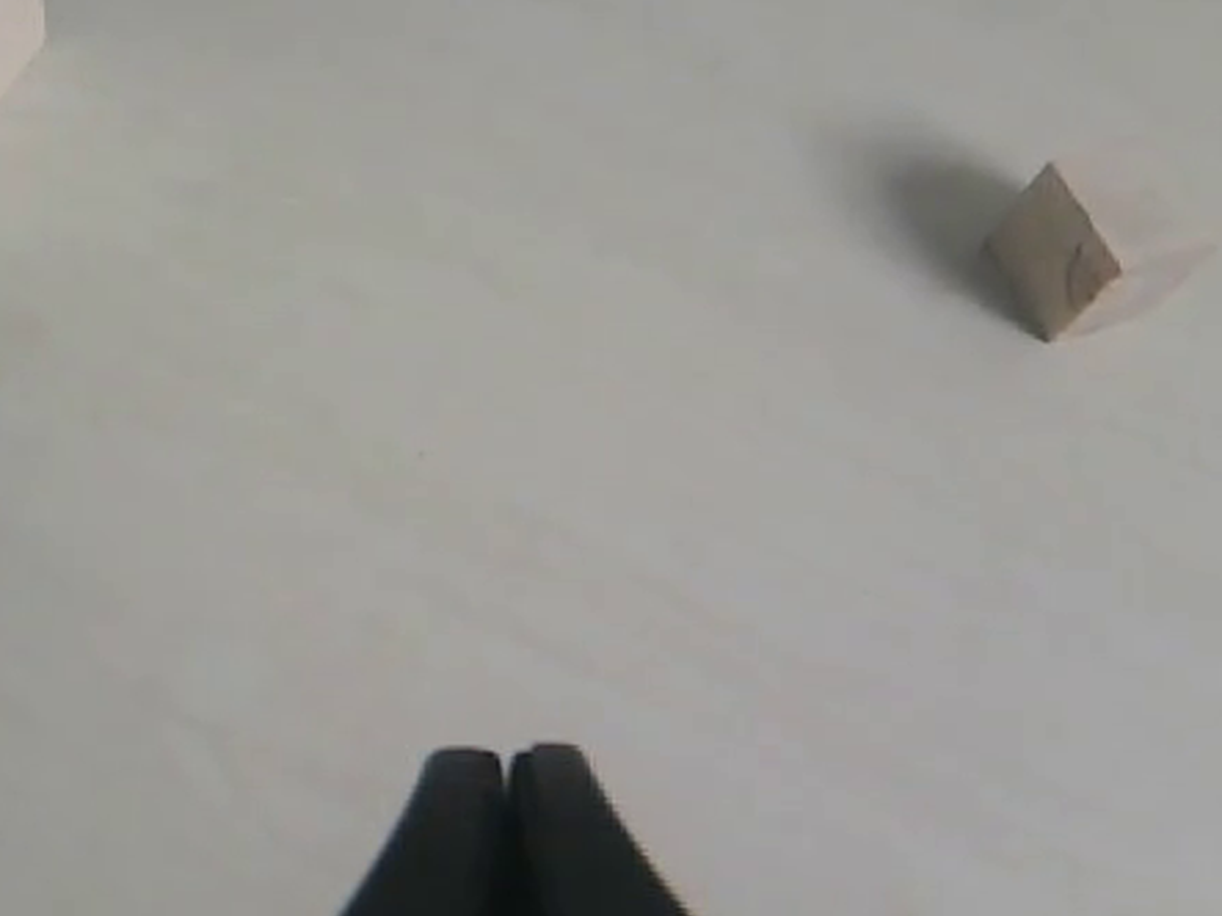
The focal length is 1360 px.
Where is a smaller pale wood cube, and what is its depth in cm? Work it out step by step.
Location: (1090, 246)
Opposite edges: (1029, 192), (1148, 311)
Apparent size = √((1148 − 1029)² + (311 − 192)²) = 168 px
Actual size ≈ 5.3 cm
Depth = focal length × actual size / apparent size = 1360 × 5.3 / 168 = 42.9 cm
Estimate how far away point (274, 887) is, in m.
0.310
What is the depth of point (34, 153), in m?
0.384
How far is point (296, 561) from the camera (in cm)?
34.5
